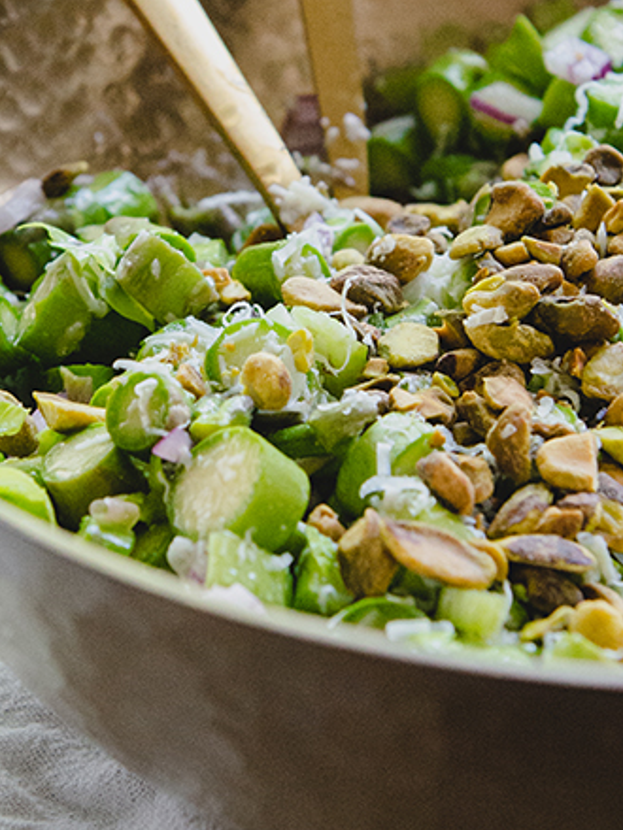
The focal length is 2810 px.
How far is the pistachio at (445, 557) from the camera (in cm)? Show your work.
Opposite edges: (380, 527), (496, 576)
Actual size ~ 2.2 cm
Apparent size = sqrt((496 - 380)**2 + (576 - 527)**2) = 126 px
Depth = focal length * actual size / apparent size = 2810 * 2.2 / 126 = 49.1 cm
